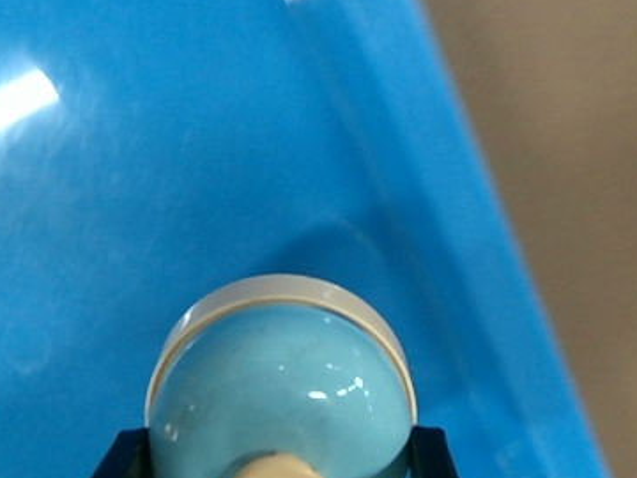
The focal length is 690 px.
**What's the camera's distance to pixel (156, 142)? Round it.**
Approximately 18 centimeters

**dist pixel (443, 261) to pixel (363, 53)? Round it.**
Approximately 5 centimeters

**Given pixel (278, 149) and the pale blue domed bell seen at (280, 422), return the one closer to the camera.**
The pale blue domed bell seen at (280, 422)

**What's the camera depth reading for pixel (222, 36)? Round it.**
Approximately 17 centimeters

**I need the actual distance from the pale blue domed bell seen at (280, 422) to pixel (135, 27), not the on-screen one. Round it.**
Approximately 10 centimeters

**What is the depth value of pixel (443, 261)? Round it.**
Approximately 17 centimeters

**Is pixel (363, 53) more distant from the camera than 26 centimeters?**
No

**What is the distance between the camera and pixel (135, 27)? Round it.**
Approximately 17 centimeters

